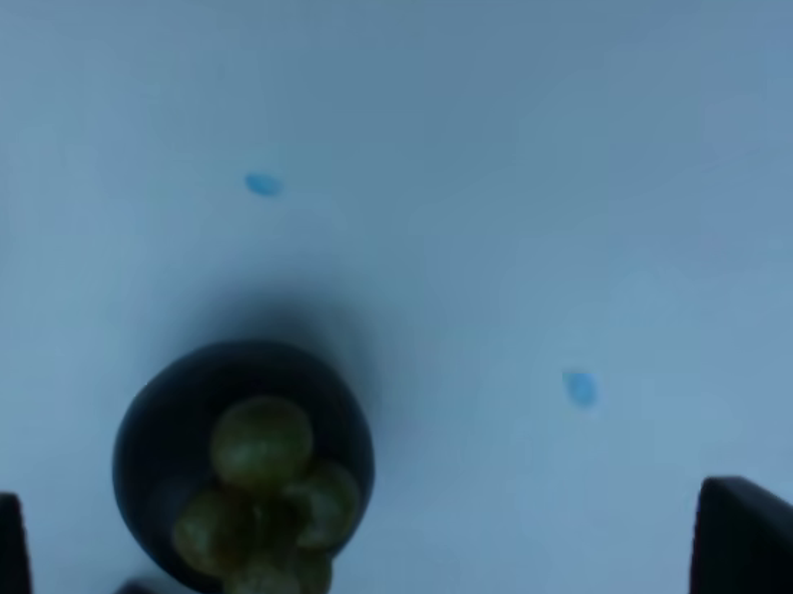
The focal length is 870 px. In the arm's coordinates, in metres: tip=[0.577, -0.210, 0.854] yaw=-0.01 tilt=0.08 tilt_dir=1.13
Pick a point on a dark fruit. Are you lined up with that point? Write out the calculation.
Dark fruit: at (263, 437)
Where the gripper would land: (331, 279)
Gap right in the picture ≈ -0.018 m
Gap up in the picture ≈ -0.020 m
Picture right, in the arm's axes = (cos(yaw), sin(yaw)) = (cos(-0.01), sin(-0.01)) = (1.000, -0.010)
Picture up, in the arm's axes = (-sin(yaw), cos(yaw)) = (0.010, 1.000)
Move = gap right × picture right + gap up × picture up = -0.018 × (1.000, -0.010) + (-0.020) × (0.010, 1.000) = (-0.018, -0.020) m
Goal = tip + move = (0.577, -0.210) + (-0.018, -0.020) = (0.559, -0.230) m
Distance to move = √((-0.018)² + (-0.020)²) = 0.027 m
Lined up (within 0.02 m)? 0.027 ≥ 0.02, so no
